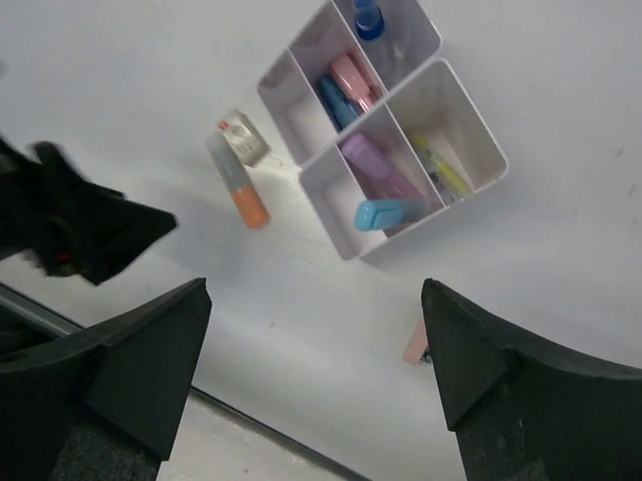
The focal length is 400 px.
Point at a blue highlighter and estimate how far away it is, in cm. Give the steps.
Pixel: (382, 214)
Endpoints: (391, 199), (393, 226)
Size in pixels = sqrt((393 - 391)^2 + (226 - 199)^2) = 27 px
Physical size: about 2.1 cm
Depth = focal length * physical size / size in pixels = 400 * 2.1 / 27 = 31.1 cm
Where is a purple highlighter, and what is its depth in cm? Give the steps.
Pixel: (362, 154)
Endpoints: (372, 180), (389, 163)
Size in pixels = sqrt((389 - 372)^2 + (180 - 163)^2) = 24 px
Physical size: about 2.0 cm
Depth = focal length * physical size / size in pixels = 400 * 2.0 / 24 = 33.3 cm
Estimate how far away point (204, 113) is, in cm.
45.8
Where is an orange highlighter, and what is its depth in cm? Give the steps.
Pixel: (244, 194)
Endpoints: (213, 134), (261, 227)
Size in pixels = sqrt((261 - 213)^2 + (227 - 134)^2) = 105 px
Physical size: about 12.1 cm
Depth = focal length * physical size / size in pixels = 400 * 12.1 / 105 = 46.1 cm
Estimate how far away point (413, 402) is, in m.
0.403
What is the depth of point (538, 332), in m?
0.376
